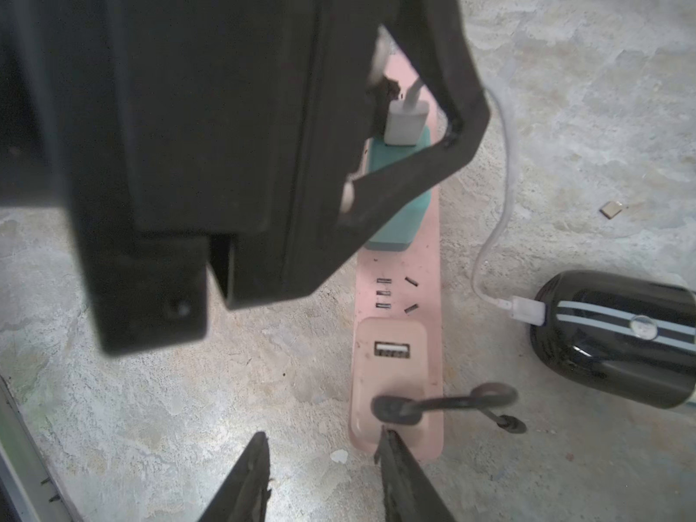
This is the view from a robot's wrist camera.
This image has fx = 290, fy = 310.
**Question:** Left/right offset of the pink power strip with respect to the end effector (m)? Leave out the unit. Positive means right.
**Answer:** 0.023

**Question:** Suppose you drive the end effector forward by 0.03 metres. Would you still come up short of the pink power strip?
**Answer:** No.

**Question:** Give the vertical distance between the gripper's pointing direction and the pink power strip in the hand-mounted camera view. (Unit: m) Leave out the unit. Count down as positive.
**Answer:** -0.022

